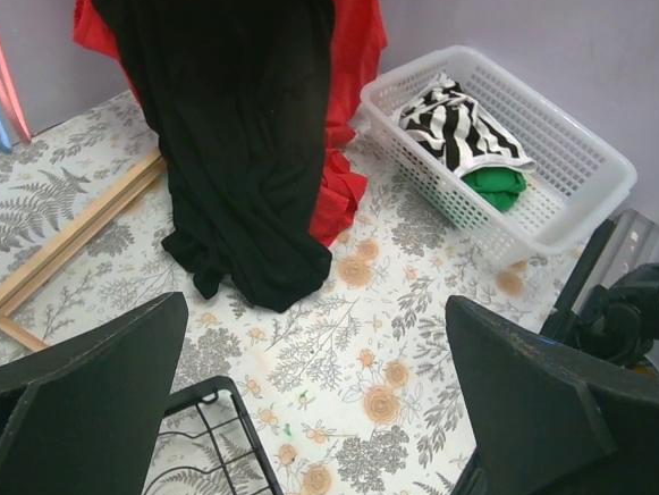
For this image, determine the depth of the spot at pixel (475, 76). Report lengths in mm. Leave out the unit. 746
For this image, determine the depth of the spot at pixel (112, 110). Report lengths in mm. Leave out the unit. 669
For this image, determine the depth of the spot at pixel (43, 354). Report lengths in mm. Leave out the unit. 89
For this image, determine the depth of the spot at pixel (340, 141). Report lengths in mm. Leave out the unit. 673
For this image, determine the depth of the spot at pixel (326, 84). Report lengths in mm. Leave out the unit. 546
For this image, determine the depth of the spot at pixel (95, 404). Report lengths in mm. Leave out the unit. 89
